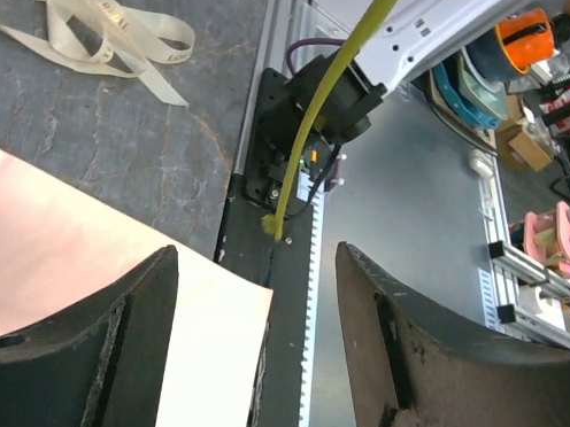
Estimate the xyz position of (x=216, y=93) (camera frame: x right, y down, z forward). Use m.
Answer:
(-0.080, -0.140, 0.519)

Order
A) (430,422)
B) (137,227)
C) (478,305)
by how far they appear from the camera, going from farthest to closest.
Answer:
1. (478,305)
2. (137,227)
3. (430,422)

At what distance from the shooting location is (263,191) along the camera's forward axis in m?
0.500

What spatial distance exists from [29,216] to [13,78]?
0.423 ft

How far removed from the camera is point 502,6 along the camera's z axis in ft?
1.516

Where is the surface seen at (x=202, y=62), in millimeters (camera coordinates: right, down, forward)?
(-97, -179, 522)

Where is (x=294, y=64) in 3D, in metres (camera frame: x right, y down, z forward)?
(0.013, -0.212, 0.635)

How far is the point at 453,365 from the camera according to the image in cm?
6.2

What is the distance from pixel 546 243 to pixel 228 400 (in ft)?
8.040

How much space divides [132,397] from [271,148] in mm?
444

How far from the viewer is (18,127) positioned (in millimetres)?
360

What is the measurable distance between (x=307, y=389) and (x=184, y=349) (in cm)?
14.1

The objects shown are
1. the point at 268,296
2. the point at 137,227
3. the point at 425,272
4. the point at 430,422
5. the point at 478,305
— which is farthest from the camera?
the point at 478,305

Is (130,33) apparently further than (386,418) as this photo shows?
Yes

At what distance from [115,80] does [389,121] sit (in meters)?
0.453

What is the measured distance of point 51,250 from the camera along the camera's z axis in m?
0.342

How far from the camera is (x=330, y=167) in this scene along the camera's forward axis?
58.6 centimetres

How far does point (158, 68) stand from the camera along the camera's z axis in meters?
0.477

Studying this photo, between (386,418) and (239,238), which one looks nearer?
(386,418)

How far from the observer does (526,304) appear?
0.808 m

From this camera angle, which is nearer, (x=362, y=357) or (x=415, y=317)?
(x=415, y=317)

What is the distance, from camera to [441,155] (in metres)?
0.806

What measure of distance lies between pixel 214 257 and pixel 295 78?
0.643 feet
